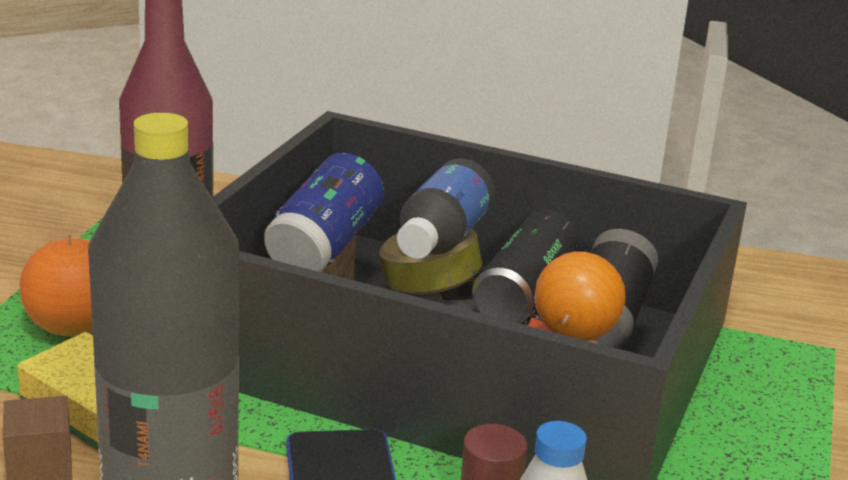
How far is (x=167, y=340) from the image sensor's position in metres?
0.799

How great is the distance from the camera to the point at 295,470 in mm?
996

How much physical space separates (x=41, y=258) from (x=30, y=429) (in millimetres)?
199

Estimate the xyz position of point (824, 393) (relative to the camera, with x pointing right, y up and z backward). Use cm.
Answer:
(33.3, -12.8, -114.7)

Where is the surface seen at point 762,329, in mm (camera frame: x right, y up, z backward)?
(304, -80, -1240)

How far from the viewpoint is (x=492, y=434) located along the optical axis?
3.141 feet

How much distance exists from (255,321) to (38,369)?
6.55 inches

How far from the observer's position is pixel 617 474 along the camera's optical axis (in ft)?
3.239

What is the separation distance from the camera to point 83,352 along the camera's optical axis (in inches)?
42.01

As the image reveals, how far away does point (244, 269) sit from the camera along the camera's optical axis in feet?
3.414

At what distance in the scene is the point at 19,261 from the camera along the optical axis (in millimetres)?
1264

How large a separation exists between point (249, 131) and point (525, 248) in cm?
124.5

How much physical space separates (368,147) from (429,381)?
0.342 metres

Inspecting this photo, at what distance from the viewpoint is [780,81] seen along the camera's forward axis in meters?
3.978

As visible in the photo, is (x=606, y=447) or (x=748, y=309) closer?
(x=606, y=447)

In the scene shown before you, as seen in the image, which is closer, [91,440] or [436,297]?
[91,440]
